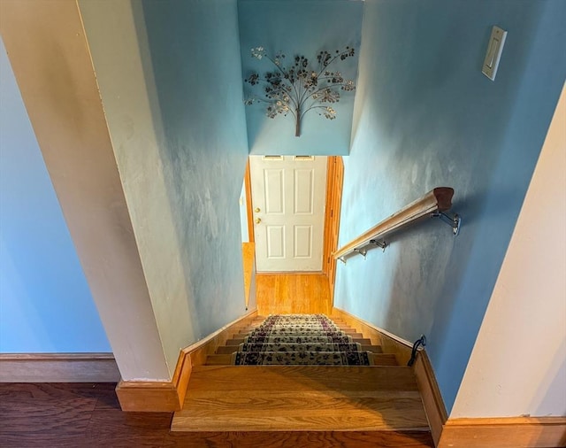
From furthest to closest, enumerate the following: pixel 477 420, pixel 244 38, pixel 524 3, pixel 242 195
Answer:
pixel 242 195
pixel 244 38
pixel 477 420
pixel 524 3

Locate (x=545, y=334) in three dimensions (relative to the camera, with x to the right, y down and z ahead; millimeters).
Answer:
(721, 303, 1074)

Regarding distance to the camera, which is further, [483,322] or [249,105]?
[249,105]

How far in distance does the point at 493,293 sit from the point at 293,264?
4.67 meters

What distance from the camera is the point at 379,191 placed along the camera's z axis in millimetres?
2438

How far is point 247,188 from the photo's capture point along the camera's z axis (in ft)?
15.8

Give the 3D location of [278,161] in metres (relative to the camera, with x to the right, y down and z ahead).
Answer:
(-0.06, -0.75, 4.67)

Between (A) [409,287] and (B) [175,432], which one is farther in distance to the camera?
(A) [409,287]

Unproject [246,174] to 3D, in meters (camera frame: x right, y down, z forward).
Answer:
(-0.44, -0.59, 4.68)

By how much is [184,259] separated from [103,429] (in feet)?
2.21

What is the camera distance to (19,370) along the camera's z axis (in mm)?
1539

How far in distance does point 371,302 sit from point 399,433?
1.19 metres

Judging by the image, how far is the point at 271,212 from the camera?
509cm

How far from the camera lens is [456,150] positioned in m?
1.22

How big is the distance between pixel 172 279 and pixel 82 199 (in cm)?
49

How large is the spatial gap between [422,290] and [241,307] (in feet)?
6.79

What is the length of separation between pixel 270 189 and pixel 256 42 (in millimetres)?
2079

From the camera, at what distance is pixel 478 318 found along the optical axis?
106 cm

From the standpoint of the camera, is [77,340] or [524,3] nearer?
[524,3]

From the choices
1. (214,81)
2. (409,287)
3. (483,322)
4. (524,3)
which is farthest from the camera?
(214,81)

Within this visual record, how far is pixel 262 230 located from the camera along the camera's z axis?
5.27m

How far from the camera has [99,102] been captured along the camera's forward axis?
2.62 feet

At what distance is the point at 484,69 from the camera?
1020mm
